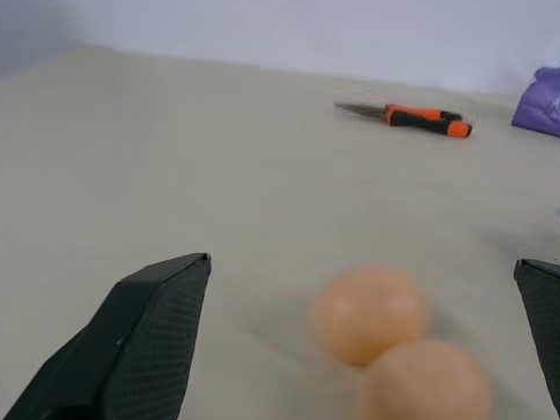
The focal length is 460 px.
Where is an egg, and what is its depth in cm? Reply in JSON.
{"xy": [423, 402], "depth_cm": 13.3}
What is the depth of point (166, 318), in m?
0.077
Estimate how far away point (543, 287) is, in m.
0.093
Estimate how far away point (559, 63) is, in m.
0.583
